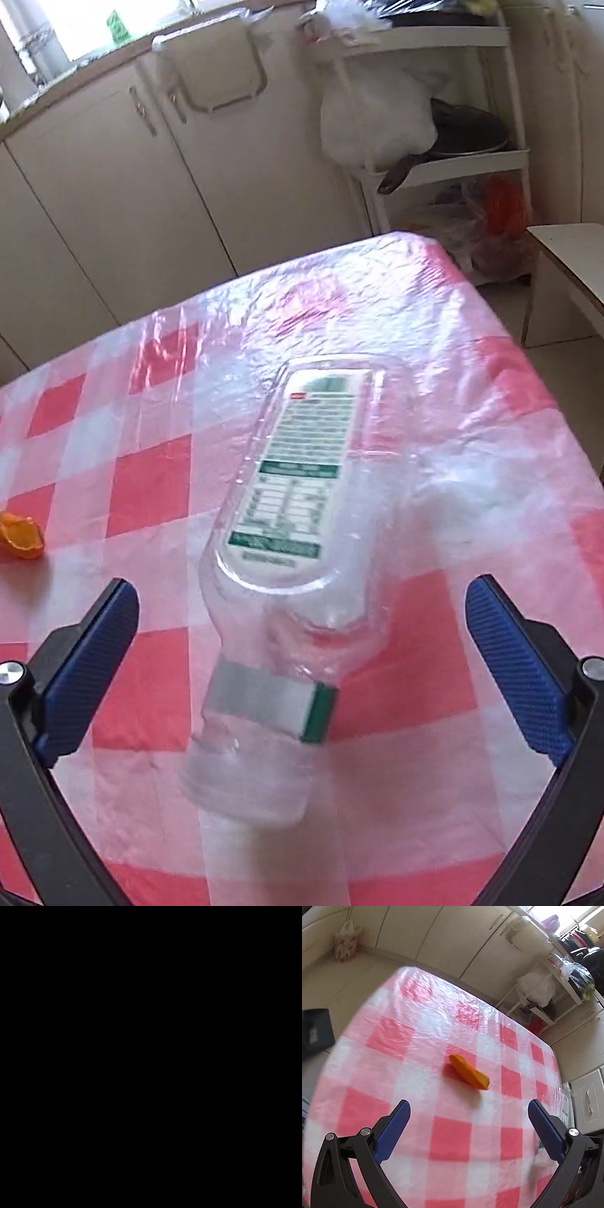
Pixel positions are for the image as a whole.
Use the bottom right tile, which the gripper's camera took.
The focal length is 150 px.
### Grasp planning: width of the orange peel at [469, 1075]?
2cm

